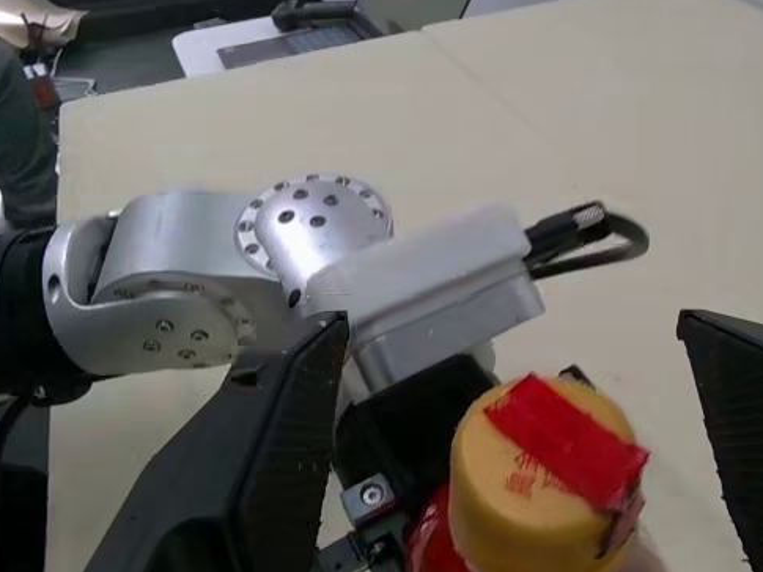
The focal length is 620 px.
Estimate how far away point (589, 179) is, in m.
0.483
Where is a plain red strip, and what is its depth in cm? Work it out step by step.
Location: (578, 450)
Endpoints: (502, 398), (633, 487)
Apparent size = √((633 - 502)² + (487 - 398)²) = 158 px
Real size ≈ 2.4 cm
Depth = focal length · real size / apparent size = 620 · 2.4 / 158 = 9.4 cm
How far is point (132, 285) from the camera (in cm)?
19.0
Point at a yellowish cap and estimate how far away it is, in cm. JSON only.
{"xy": [529, 533], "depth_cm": 8.6}
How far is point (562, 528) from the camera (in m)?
0.086
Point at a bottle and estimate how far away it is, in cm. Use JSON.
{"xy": [515, 560], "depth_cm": 8.9}
